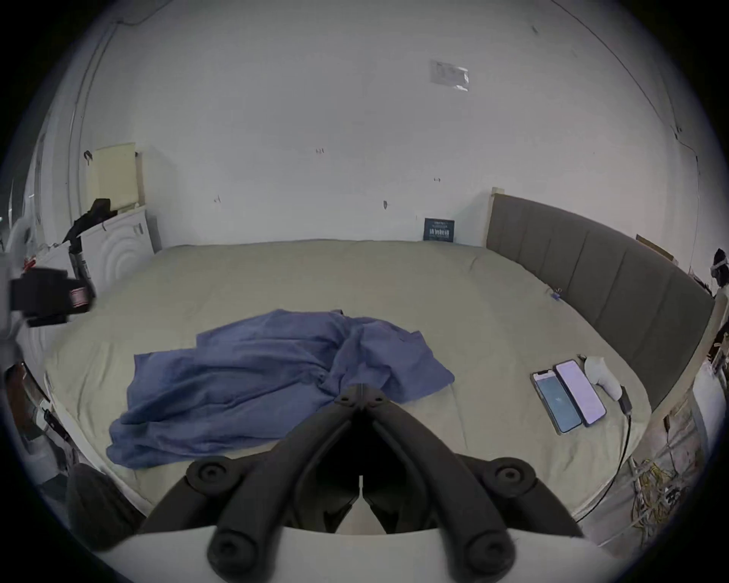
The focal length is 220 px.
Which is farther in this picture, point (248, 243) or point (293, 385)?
point (248, 243)

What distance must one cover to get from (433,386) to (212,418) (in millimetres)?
345

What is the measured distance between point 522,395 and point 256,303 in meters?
0.633

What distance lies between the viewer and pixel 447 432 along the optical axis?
0.254 m

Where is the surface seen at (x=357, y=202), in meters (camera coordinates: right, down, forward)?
(-0.035, -0.461, 1.052)

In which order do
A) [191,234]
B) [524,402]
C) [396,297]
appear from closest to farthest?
[524,402]
[396,297]
[191,234]

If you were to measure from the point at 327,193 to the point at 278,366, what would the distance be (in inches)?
37.20

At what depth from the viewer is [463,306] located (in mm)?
528

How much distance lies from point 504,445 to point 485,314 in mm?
341

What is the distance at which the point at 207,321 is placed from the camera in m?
0.440

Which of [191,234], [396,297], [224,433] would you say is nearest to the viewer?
[224,433]

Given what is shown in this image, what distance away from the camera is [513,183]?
3.185 ft

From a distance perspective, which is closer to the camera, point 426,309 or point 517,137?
point 426,309

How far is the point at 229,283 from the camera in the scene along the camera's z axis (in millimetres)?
618

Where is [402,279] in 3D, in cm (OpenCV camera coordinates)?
(11.9, -3.9, 66.5)

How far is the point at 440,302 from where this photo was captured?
1.794ft

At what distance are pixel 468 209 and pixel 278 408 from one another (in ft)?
4.040

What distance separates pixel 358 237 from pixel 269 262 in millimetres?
521

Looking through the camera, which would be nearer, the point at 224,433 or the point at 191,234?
the point at 224,433

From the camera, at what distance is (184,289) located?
0.572 metres

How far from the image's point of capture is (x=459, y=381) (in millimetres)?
332

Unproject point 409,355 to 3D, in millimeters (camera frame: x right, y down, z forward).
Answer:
(73, 103, 335)

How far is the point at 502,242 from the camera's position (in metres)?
0.881
